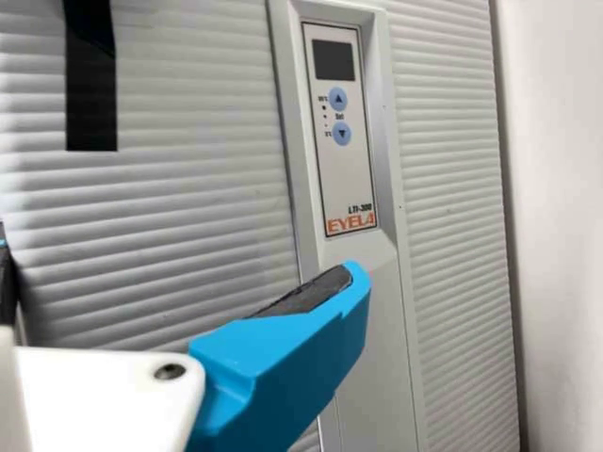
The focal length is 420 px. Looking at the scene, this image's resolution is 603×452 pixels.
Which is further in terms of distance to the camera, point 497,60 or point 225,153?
point 497,60

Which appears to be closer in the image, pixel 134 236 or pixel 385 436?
pixel 134 236

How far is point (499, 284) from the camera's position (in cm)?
23.6

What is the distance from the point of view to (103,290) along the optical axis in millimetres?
136

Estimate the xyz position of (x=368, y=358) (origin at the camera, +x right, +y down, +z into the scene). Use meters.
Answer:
(0.030, 0.059, 0.190)

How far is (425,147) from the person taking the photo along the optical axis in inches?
8.05

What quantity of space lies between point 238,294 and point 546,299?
0.176 metres

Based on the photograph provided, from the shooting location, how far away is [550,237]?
0.226 meters

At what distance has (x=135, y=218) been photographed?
13.9 cm

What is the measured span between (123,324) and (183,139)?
64 mm

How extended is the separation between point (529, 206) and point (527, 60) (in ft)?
0.249

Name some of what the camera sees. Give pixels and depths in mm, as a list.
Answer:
- smooth panel strip [384, 325]: 194 mm
- door [160, 207]: 143 mm

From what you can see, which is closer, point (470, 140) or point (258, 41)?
point (258, 41)

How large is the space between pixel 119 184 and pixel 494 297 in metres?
0.198

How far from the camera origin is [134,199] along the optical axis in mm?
139

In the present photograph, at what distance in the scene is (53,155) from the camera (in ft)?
0.419

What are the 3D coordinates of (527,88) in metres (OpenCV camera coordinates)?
(0.117, -0.071, 0.222)

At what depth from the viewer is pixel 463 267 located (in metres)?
0.221
